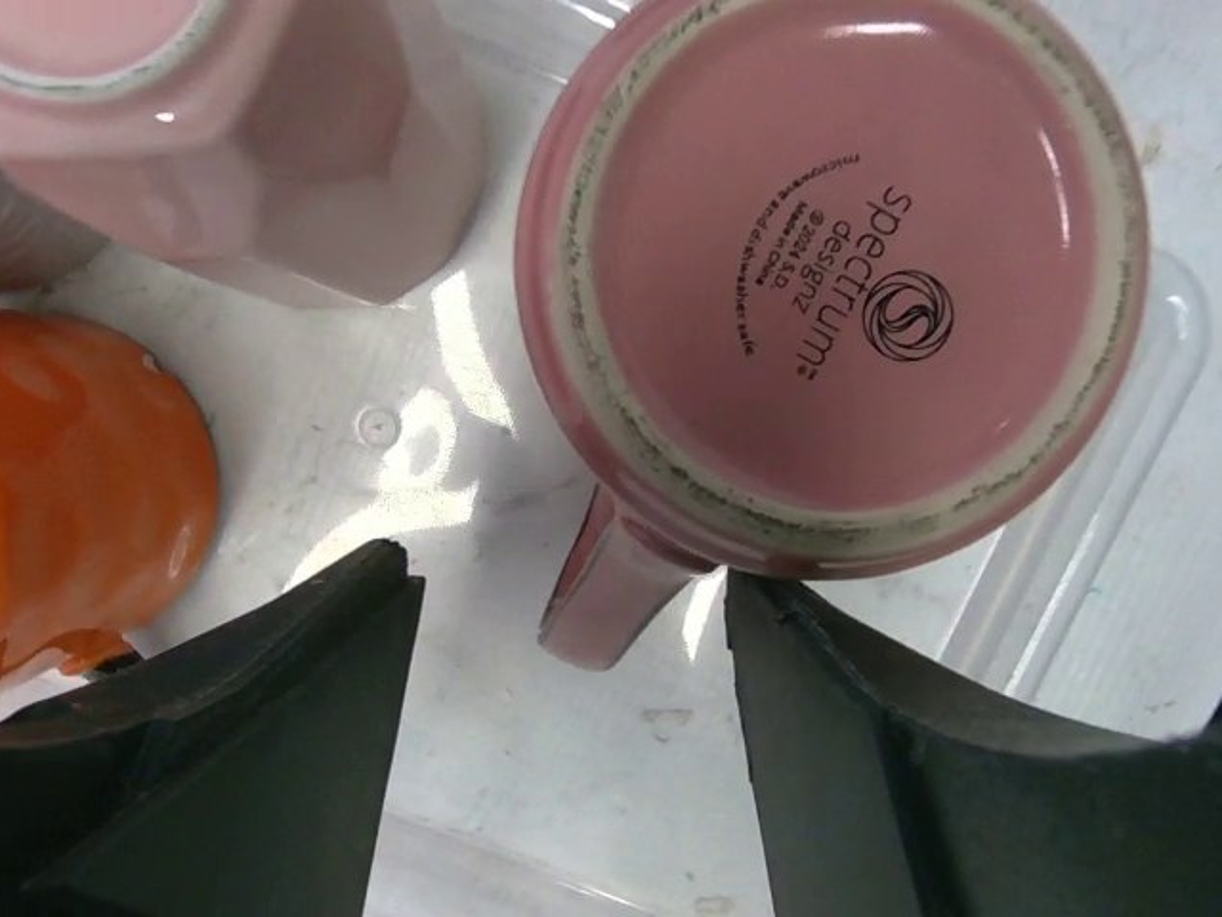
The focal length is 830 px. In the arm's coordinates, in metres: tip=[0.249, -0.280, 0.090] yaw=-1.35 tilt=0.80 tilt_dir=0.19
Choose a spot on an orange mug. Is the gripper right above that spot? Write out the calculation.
Orange mug: pixel (4, 486)
Going straight down, the gripper lands at: (568, 504)
Offset right in the picture ≈ -0.101 m
Offset up in the picture ≈ 0.013 m
Picture right, in the arm's axes = (cos(yaw), sin(yaw)) = (cos(-1.35), sin(-1.35)) = (0.219, -0.976)
Picture up, in the arm's axes = (-sin(yaw), cos(yaw)) = (0.976, 0.219)
Move = offset right × picture right + offset up × picture up = -0.101 × (0.219, -0.976) + 0.013 × (0.976, 0.219) = (-0.009, 0.101) m
New position = tip + move = (0.249, -0.280) + (-0.009, 0.101) = (0.240, -0.179) m
Length of the move = √((-0.009)² + 0.101²) = 0.101 m
Lined up (within 0.02 m)? 0.101 ≥ 0.02, so no
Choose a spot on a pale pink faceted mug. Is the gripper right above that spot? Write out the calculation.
Pale pink faceted mug: pixel (837, 218)
Going straight down, the gripper lands at: (568, 504)
Offset right in the picture ≈ 0.034 m
Offset up in the picture ≈ 0.053 m
Picture right, in the arm's axes = (cos(yaw), sin(yaw)) = (cos(-1.35), sin(-1.35)) = (0.219, -0.976)
Picture up, in the arm's axes = (-sin(yaw), cos(yaw)) = (0.976, 0.219)
Move = offset right × picture right + offset up × picture up = 0.034 × (0.219, -0.976) + 0.053 × (0.976, 0.219) = (0.059, -0.022) m
New position = tip + move = (0.249, -0.280) + (0.059, -0.022) = (0.308, -0.302) m
Length of the move = √(0.059² + (-0.022)²) = 0.063 m
Lined up (within 0.02 m)? 0.063 ≥ 0.02, so no
